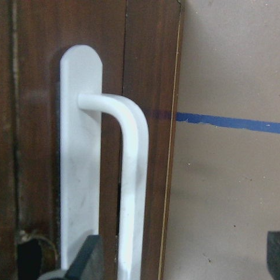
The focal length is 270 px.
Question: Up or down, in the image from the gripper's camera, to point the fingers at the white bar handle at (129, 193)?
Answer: up

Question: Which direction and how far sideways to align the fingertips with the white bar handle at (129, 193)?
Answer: 27 mm to the left

